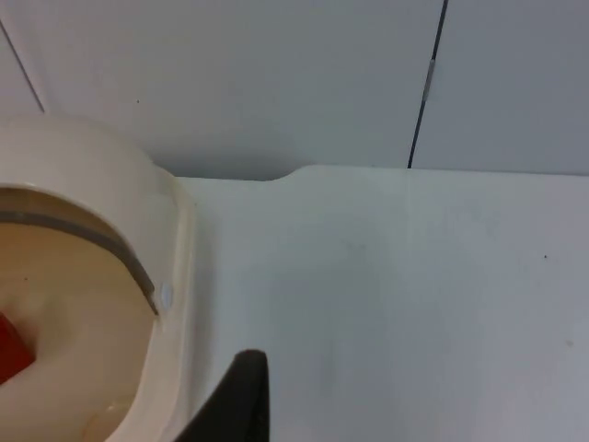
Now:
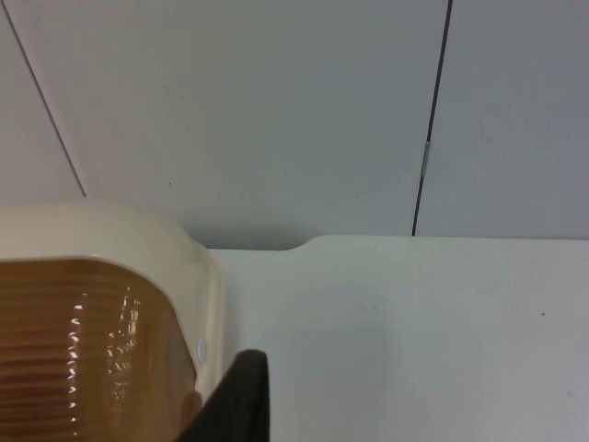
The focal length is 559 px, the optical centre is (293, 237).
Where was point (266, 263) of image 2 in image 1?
[247, 195]
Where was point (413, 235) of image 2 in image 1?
[409, 167]
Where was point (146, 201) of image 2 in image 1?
[113, 120]
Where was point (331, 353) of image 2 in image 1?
[315, 293]
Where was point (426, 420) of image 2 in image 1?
[413, 367]
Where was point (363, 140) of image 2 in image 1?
[359, 56]
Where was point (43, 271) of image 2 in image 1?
out of view
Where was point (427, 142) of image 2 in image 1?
[431, 60]
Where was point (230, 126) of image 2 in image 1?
[206, 35]
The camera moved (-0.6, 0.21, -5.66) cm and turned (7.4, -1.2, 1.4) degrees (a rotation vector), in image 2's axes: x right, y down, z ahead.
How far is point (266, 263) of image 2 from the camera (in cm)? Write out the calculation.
Same point in image 1: (247, 195)
Lens distortion: small
Without the rotation = (247, 195) rotated by (-7.4, 1.2, -1.4) degrees = (259, 268)
Parallax in x = 259 - 266 = -7 px, too small to triangulate
Depth ≈ 67.7 cm
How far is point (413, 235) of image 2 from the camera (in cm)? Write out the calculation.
Same point in image 1: (409, 167)
Lens distortion: small
Without the rotation = (409, 167) rotated by (-7.4, 1.2, -1.4) degrees = (419, 236)
Parallax in x = 419 - 413 = 6 px, too small to triangulate
Depth ≈ 69.4 cm
